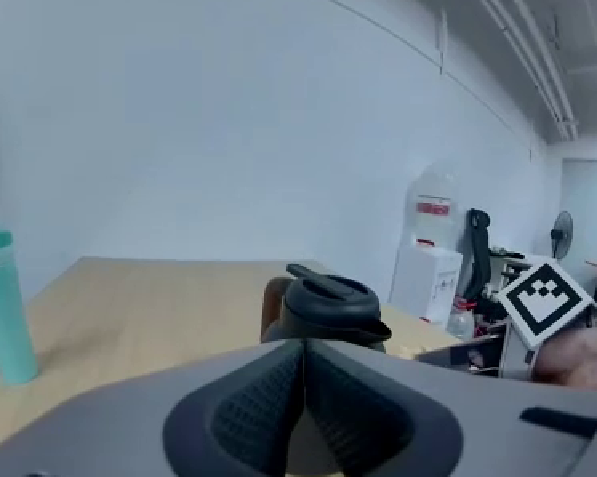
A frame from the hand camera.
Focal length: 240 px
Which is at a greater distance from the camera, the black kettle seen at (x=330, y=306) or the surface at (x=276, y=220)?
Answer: surface at (x=276, y=220)
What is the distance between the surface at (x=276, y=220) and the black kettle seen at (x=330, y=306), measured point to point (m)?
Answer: 0.93
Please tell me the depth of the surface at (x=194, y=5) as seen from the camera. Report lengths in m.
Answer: 0.76
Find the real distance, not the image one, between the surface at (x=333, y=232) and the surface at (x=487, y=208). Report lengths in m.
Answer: 1.85
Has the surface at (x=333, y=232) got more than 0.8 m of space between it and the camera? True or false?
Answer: true
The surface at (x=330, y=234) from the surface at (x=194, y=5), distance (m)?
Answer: 1.30
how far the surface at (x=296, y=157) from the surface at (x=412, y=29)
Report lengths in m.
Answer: 1.38
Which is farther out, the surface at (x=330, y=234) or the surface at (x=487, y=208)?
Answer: surface at (x=487, y=208)
